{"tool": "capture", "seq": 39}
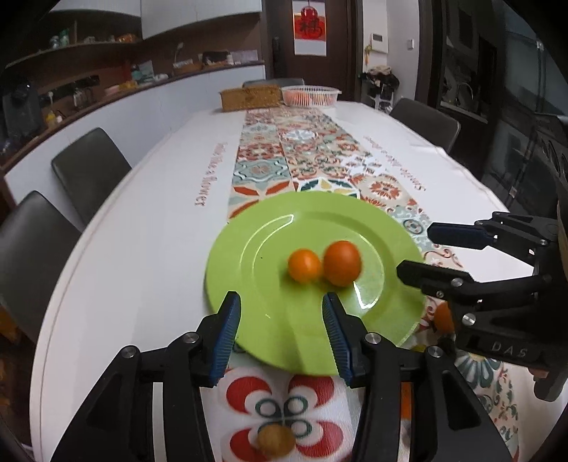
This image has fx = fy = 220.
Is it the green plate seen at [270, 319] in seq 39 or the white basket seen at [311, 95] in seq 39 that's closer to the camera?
The green plate.

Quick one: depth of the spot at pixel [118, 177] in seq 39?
Approximately 75.7 cm.

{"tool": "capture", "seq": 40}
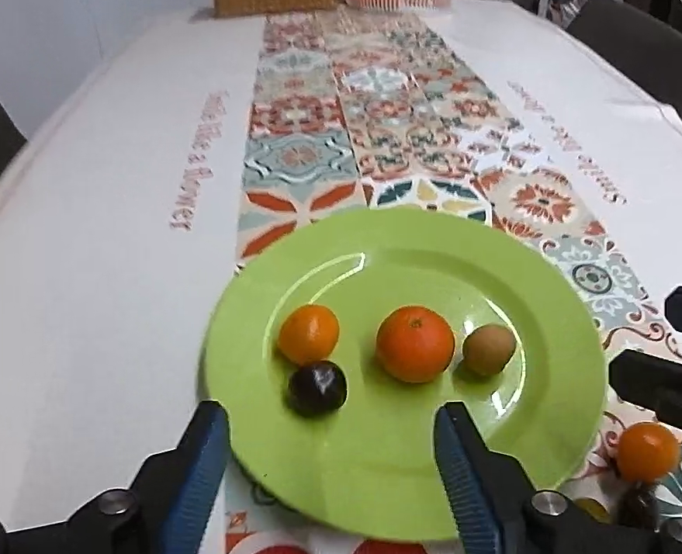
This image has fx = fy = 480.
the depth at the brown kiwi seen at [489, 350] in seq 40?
Approximately 23.5 cm.

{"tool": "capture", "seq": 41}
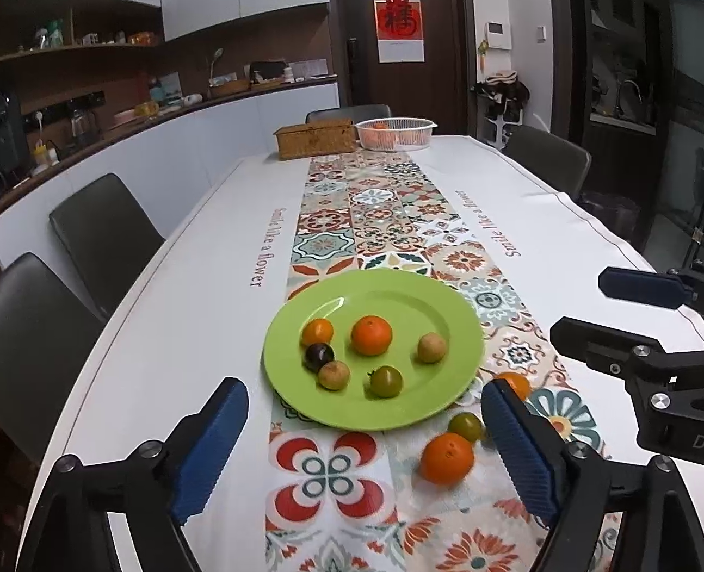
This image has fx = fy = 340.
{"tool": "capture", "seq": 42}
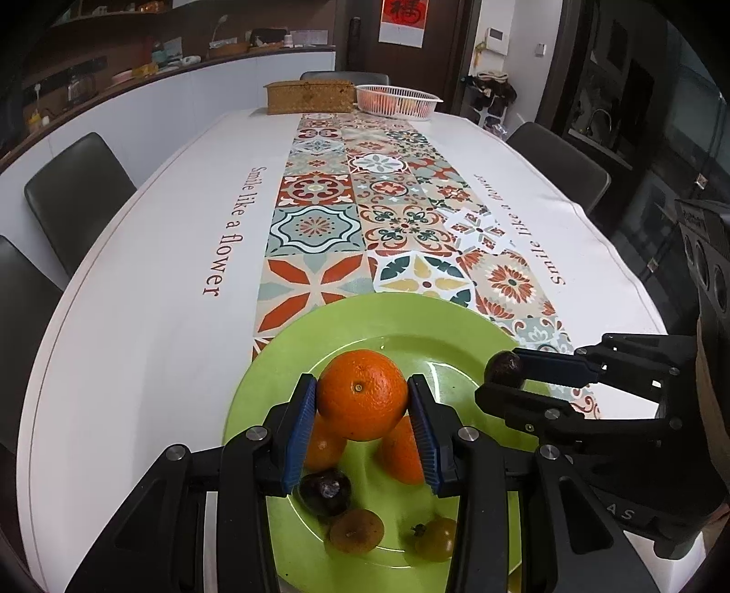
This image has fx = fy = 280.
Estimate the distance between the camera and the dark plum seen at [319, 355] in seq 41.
Approximately 30.3 cm.

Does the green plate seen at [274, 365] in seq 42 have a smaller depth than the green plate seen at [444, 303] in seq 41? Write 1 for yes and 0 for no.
1

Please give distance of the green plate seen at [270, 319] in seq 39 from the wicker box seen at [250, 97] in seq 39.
Approximately 89.0 cm.

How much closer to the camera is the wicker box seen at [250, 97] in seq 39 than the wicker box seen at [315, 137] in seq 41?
22.4 cm.

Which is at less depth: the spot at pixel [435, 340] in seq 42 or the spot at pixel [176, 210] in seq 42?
The spot at pixel [435, 340] in seq 42.

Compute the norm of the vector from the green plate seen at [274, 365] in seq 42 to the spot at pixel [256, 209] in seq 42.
Approximately 22.2 cm.

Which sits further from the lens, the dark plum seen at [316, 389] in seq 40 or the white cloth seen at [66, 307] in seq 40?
The white cloth.

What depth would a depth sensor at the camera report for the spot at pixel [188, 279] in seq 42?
Approximately 23.3 cm.

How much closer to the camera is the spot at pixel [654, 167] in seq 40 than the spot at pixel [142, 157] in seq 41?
73.7 cm.

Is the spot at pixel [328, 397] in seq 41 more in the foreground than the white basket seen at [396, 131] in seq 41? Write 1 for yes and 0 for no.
1

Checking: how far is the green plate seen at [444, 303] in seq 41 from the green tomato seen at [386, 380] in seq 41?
Approximately 12.8 cm.

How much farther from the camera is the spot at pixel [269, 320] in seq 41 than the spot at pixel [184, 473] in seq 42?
33.6 cm.

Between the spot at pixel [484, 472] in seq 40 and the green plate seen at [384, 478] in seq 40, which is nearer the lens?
The spot at pixel [484, 472] in seq 40.

